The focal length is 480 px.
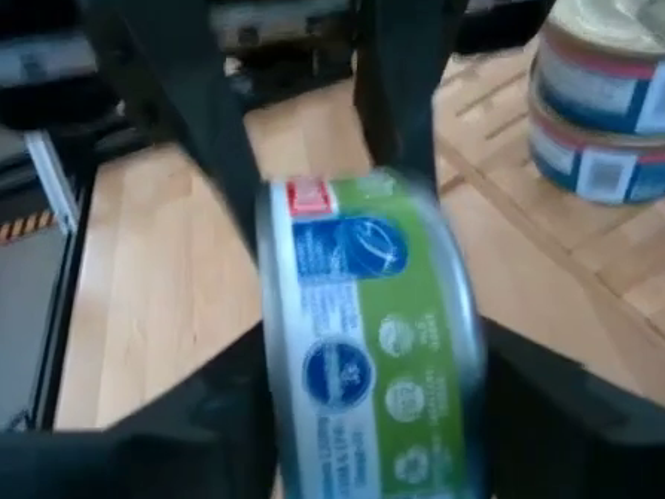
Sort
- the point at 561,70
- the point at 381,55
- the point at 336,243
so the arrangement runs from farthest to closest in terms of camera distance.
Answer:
the point at 561,70
the point at 381,55
the point at 336,243

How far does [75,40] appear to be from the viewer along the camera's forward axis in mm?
124

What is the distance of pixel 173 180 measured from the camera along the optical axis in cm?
58.3

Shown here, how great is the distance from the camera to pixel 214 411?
6.2cm

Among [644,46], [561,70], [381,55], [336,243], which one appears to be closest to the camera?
[336,243]

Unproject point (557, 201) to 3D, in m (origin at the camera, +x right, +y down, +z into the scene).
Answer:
(0.109, -0.023, 0.236)

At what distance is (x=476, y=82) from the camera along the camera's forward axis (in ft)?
0.947

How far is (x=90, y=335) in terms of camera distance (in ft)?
1.587

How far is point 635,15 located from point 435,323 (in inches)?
6.10

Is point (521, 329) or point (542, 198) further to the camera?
point (521, 329)

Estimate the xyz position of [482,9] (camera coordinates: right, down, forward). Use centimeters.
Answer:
(4.1, -6.6, 13.4)

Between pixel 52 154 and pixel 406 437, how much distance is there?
1.859 feet

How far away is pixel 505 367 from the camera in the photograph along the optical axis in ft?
0.260

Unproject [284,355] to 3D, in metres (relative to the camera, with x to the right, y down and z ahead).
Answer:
(-0.008, 0.017, 0.076)

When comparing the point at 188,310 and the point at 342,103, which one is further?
the point at 342,103

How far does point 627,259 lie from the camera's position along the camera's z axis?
0.215 meters

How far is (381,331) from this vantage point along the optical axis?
7.6cm

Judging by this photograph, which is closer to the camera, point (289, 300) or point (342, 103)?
point (289, 300)

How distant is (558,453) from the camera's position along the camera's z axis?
0.215ft

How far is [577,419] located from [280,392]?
42mm

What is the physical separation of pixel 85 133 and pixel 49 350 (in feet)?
0.960

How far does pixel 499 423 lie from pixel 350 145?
47.2cm

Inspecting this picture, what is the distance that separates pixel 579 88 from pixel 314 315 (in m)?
0.158
